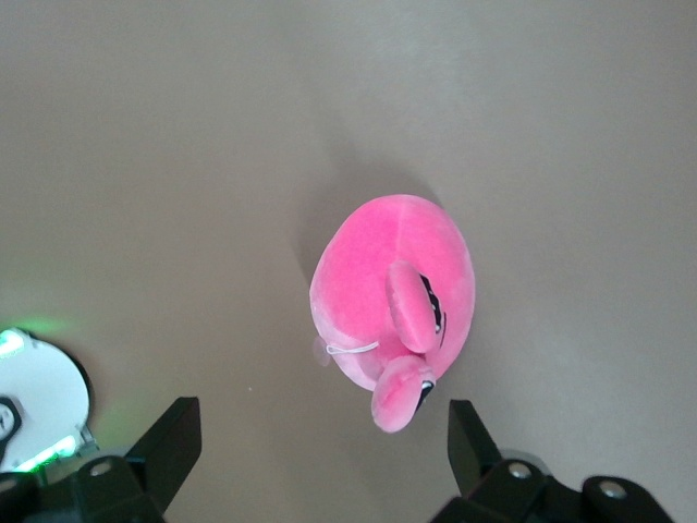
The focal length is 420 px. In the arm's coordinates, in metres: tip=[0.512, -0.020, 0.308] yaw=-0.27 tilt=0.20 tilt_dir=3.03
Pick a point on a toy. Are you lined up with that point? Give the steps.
Toy: at (393, 280)
Spot straight below the gripper: (378, 326)
Gap right in the image: about 0.014 m
Gap up in the image: about 0.039 m
Image right, in the arm's axes = (cos(yaw), sin(yaw)) = (cos(-0.27), sin(-0.27)) = (0.964, -0.267)
Image up, in the arm's axes = (-sin(yaw), cos(yaw)) = (0.267, 0.964)
Move = gap right * image right + gap up * image up = 0.014 * (0.964, -0.267) + 0.039 * (0.267, 0.964) = (0.024, 0.034) m
Goal = tip + move = (0.512, -0.020) + (0.024, 0.034) = (0.536, 0.014) m
Distance to move = sqrt(0.024^2 + 0.034^2) = 0.042 m
Lined up (within 0.02 m)? 0.042 >= 0.02, so no
